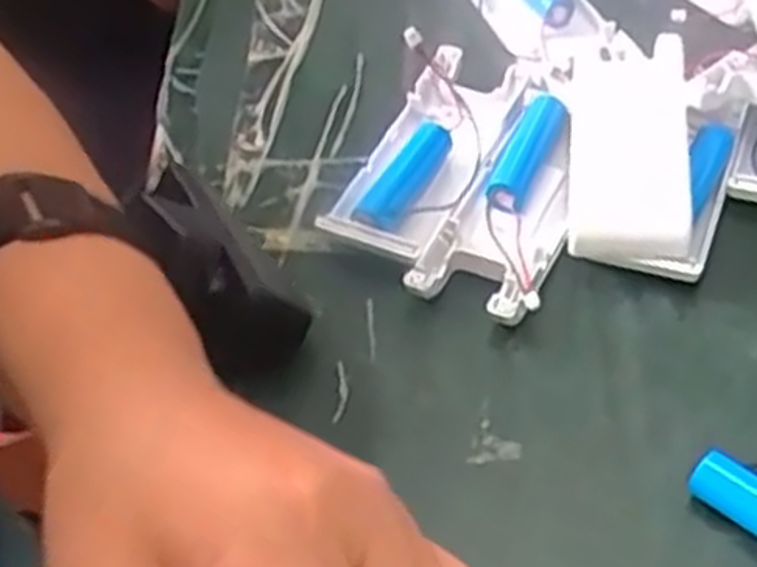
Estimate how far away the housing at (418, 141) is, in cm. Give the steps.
Edges: (511, 65), (380, 252)
True size ≈ 8.2 cm
Apparent size = √((511 − 380)² + (252 − 65)²) = 228 px
Focal length ≈ 1110 px
Distance from the camera = focal length × true size / apparent size = 1110 × 8.2 / 228 = 39.9 cm
